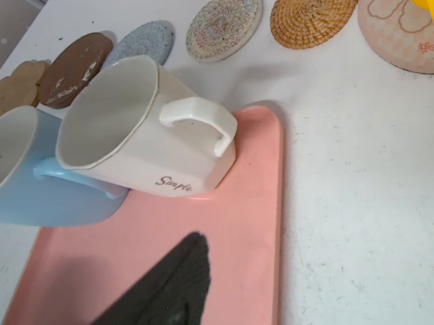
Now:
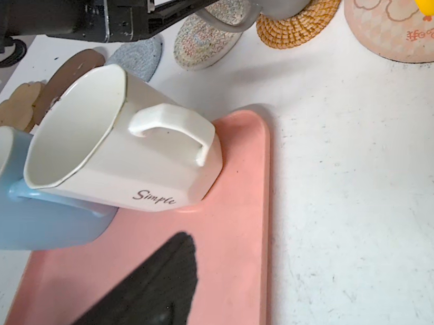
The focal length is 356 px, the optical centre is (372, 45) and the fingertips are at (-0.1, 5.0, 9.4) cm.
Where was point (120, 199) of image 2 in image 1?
[142, 183]
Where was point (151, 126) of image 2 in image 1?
[183, 117]
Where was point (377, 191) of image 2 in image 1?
[386, 191]
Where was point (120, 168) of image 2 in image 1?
[149, 155]
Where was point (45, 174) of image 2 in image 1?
[77, 156]
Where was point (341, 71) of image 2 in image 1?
[353, 75]
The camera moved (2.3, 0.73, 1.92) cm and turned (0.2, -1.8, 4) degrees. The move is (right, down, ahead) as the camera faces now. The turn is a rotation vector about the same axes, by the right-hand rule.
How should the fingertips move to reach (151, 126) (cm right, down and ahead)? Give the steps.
Same point in image 1: (183, 117)
Lens distortion: small
Corrected for the turn = (183, 117) rotated by (-0.2, 1.8, -4) degrees = (202, 130)
Shift in x = 202 - 151 = 51 px
Pixels from centre = 202 - 372 = -170 px
Depth = (focal length * move right - pixels from centre * move ahead) / shift = (356 * 2.3 - (-170) * 1.92) / 51 = (818.8 - (-326.4)) / 51 = 1145.2 / 51 = 22.5 cm
Right of the camera: about -14.1 cm
Down from the camera: about 4.8 cm
Offset = (right, down, depth) - fingertips = (-14.1, 4.8, 22.5) - (-0.1, 5.0, 9.4) = (-14.0, -0.2, 13.1) cm
Between the fingers? no
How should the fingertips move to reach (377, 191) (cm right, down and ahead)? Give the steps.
Same point in image 1: (386, 191)
Lens distortion: small
Corrected for the turn = (386, 191) rotated by (-0.2, 1.8, -4) degrees = (407, 191)
Shift in x = 407 - 377 = 30 px
Pixels from centre = 407 - 372 = 35 px
Depth = (focal length * move right - pixels from centre * move ahead) / shift = (356 * 2.3 - 35 * 1.92) / 30 = (818.8 - 67.2) / 30 = 751.6 / 30 = 25.1 cm
Right of the camera: about 0.4 cm
Down from the camera: about 9.7 cm
Offset = (right, down, depth) - fingertips = (0.4, 9.7, 25.1) - (-0.1, 5.0, 9.4) = (0.5, 4.7, 15.7) cm
Between the fingers? no
